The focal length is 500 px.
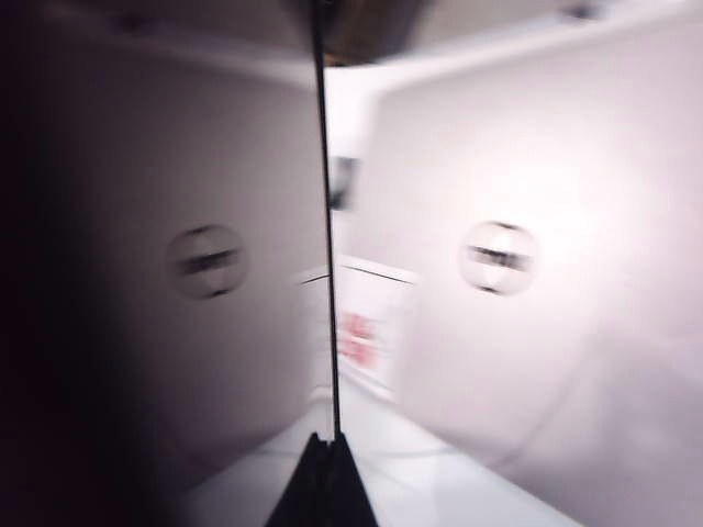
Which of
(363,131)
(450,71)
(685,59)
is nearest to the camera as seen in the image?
(685,59)

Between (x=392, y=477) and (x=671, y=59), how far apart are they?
1.004 ft

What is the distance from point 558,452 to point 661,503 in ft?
0.158

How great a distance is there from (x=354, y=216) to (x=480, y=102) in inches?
6.77

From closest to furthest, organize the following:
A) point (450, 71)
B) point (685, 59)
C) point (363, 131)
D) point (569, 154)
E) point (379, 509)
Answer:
point (685, 59) → point (569, 154) → point (450, 71) → point (379, 509) → point (363, 131)

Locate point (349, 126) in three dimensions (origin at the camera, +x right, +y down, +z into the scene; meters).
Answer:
(-0.008, -0.129, 0.477)

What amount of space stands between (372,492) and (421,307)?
0.514ft

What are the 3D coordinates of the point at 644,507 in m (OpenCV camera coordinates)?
(0.118, 0.101, 0.206)

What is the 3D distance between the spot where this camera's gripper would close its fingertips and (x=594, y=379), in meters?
0.178

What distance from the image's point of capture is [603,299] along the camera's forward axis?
0.753ft

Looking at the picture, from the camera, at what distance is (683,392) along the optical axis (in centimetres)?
19.8

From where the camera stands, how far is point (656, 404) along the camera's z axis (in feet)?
0.677

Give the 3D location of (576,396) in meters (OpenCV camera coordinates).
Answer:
(0.103, 0.064, 0.236)

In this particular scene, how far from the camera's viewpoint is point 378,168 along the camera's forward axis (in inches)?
15.46

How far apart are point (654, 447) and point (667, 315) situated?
0.178 feet

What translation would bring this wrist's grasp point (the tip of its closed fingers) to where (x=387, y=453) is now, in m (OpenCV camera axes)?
(0.031, 0.106, 0.277)

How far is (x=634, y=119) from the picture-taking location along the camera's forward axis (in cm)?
22.7

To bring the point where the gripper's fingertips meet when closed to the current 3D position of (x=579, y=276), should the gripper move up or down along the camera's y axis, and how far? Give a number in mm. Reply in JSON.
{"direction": "up", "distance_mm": 30}

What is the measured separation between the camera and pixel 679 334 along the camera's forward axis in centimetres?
20.2

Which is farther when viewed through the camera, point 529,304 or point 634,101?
point 529,304

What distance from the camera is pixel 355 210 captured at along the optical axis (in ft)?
1.478

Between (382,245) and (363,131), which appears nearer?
(382,245)

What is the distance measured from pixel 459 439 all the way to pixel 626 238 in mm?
147

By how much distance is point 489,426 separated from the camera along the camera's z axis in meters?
0.276

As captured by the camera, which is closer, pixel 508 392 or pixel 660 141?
pixel 660 141

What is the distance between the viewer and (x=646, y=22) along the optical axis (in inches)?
9.03
